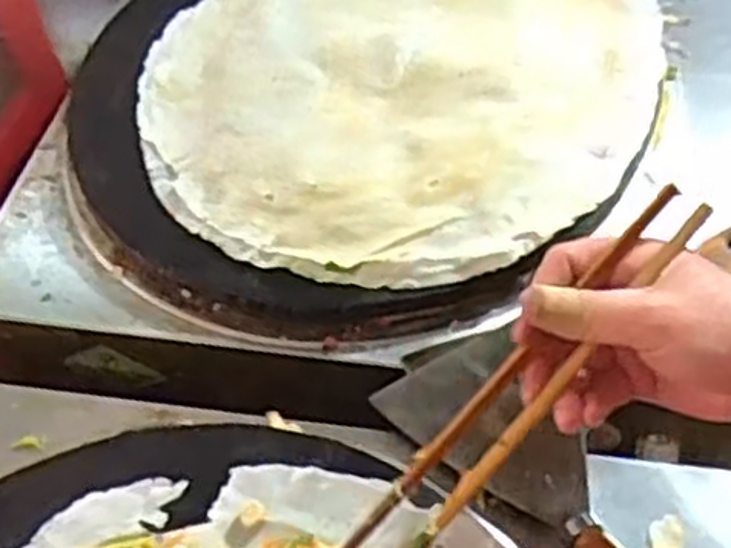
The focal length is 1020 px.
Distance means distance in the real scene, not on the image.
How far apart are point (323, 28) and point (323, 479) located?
1.072 ft

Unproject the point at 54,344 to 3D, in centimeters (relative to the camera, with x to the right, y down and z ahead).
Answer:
(-19.0, 4.4, 64.0)

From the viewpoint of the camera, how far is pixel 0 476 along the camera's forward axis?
57.6cm

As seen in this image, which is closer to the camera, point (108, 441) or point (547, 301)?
point (547, 301)

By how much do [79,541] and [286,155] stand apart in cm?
25.9

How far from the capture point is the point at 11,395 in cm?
61.1

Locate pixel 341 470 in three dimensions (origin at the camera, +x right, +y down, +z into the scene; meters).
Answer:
(-0.012, 0.100, 0.516)

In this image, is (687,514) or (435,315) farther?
(435,315)

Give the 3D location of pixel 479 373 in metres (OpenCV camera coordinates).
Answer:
(0.063, 0.055, 0.561)

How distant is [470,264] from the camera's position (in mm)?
581

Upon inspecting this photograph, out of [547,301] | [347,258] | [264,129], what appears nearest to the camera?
[547,301]

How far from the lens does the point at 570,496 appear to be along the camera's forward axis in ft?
1.660

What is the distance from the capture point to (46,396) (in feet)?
1.994

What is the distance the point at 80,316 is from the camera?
627 mm

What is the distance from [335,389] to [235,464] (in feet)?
0.315

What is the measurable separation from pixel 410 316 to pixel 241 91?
0.198 m

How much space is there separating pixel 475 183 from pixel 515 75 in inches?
3.30

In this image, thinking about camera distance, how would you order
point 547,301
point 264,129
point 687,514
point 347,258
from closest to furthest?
1. point 547,301
2. point 687,514
3. point 347,258
4. point 264,129

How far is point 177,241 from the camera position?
62.7 centimetres

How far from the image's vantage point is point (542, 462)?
0.523 m

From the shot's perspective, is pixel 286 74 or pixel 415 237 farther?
pixel 286 74

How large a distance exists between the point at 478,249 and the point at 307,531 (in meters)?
0.190

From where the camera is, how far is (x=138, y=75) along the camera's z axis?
27.97 inches
